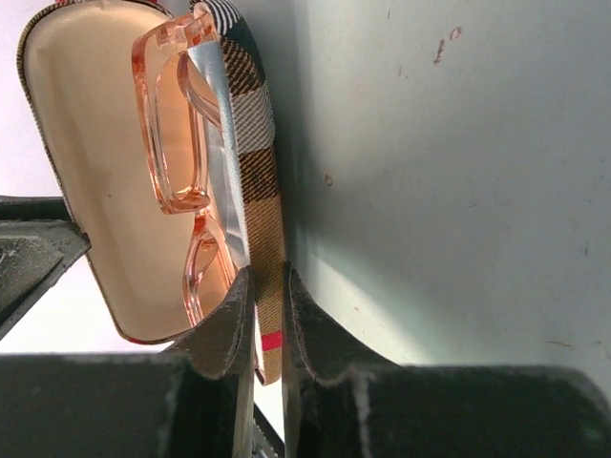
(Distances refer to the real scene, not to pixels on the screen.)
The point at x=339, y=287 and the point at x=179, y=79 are 9.4 centimetres apart.
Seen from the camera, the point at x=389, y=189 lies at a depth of 10.8 centimetres.
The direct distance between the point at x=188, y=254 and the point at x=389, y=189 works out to 10.5 centimetres.
